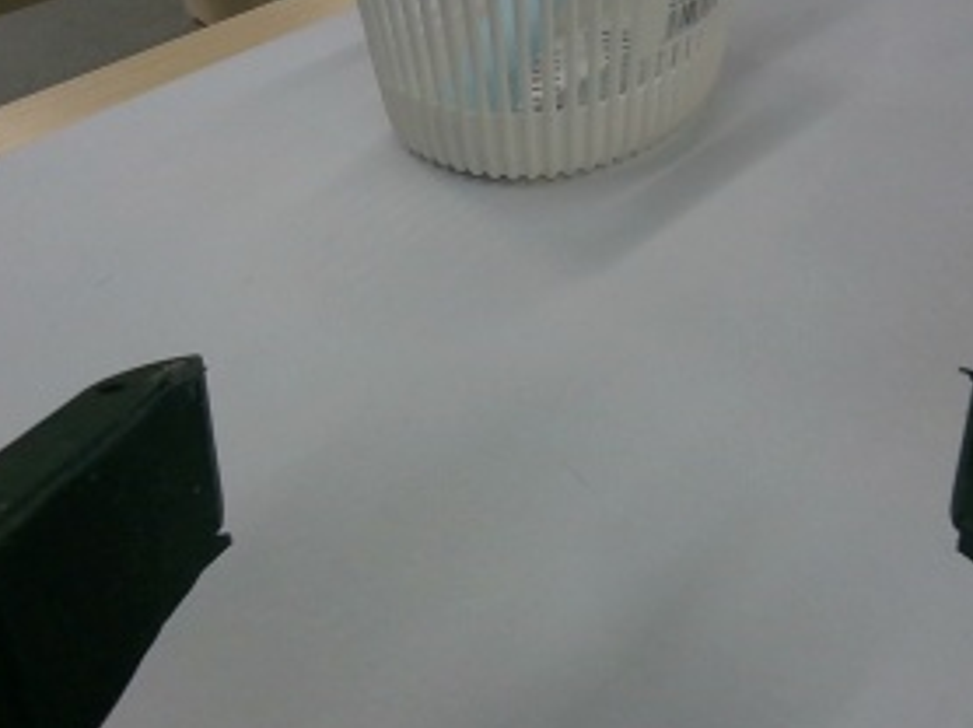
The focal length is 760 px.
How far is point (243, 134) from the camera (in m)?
0.331
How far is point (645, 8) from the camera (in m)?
0.242
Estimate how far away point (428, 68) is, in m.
0.263
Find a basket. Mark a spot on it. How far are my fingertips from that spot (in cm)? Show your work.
Where the fingertips would meet: pixel (594, 369), depth ≈ 11.2 cm
Basket: pixel (544, 40), depth ≈ 24.3 cm
Forward = object depth − fingertip depth = 24.3 − 11.2 = 13.1 cm
Right of the fingertips ≈ -0.3 cm
Down from the fingertips ≈ -9.8 cm
Distance = √(forward² + right² + down²) = √(13.1² + (-0.3)² + (-9.8)²) = 16.4 cm
